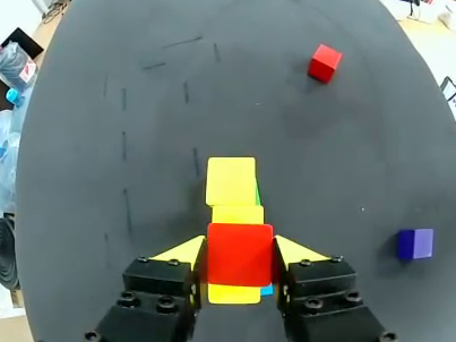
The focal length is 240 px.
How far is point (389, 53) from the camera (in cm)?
29.6
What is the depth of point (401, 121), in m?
0.25
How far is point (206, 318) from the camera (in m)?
0.19
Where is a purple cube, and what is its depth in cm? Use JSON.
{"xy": [414, 240], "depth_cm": 17.5}
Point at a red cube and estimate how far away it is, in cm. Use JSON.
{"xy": [324, 63], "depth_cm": 25.2}
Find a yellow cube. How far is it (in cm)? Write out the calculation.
Pixel: (231, 174)
Edges: (207, 181), (256, 181)
Size in the image = 256 − 207 = 49 px
Actual size ≈ 3.0 cm
Distance from the camera = focal length × actual size ÷ size in the image = 240 × 3.0 ÷ 49 = 14.7 cm
